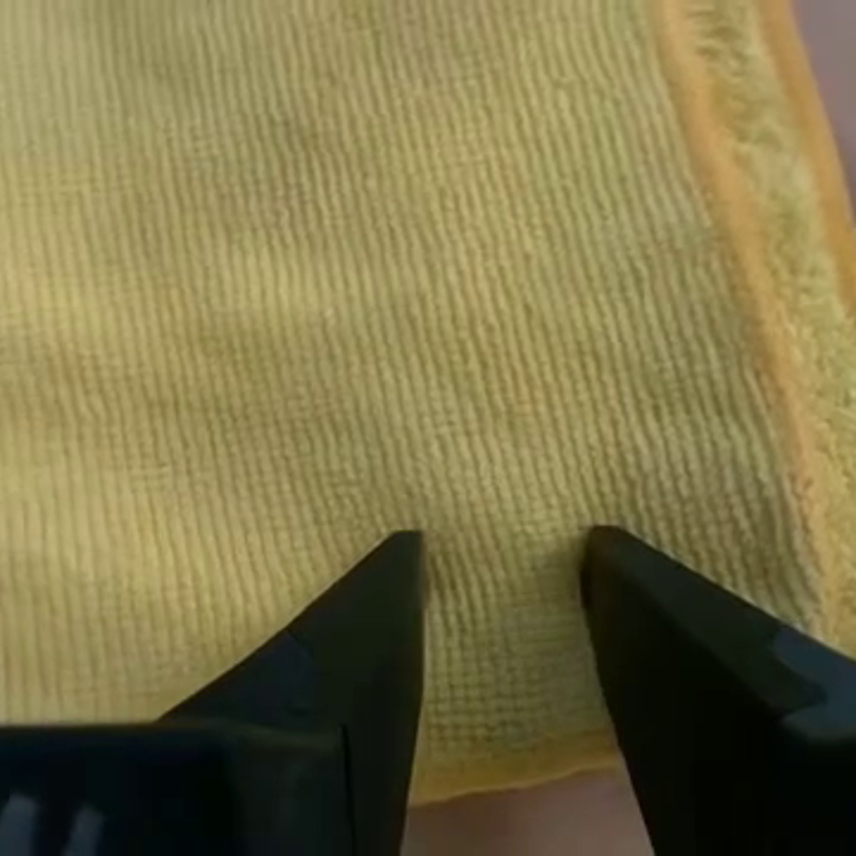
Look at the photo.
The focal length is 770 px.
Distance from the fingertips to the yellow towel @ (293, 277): 5.4 centimeters.
